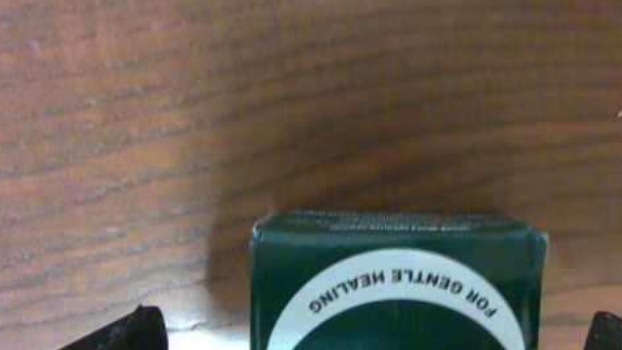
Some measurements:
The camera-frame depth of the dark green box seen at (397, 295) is 9 centimetres.
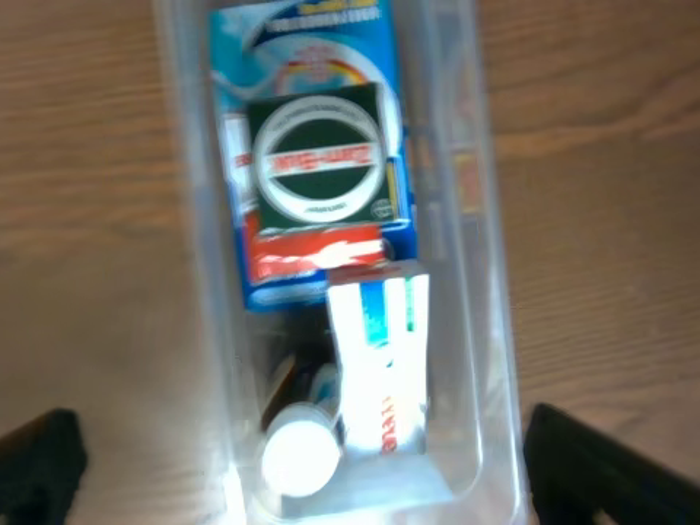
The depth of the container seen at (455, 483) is 26 centimetres.
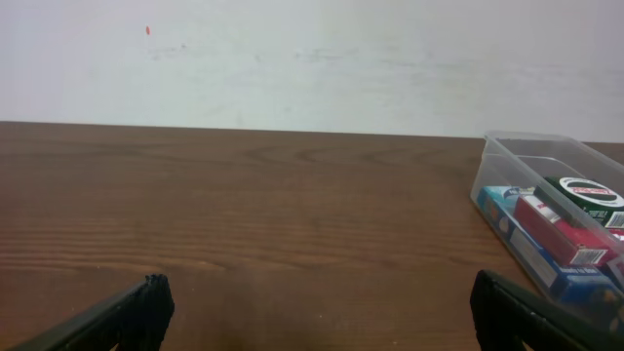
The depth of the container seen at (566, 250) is 30 centimetres.
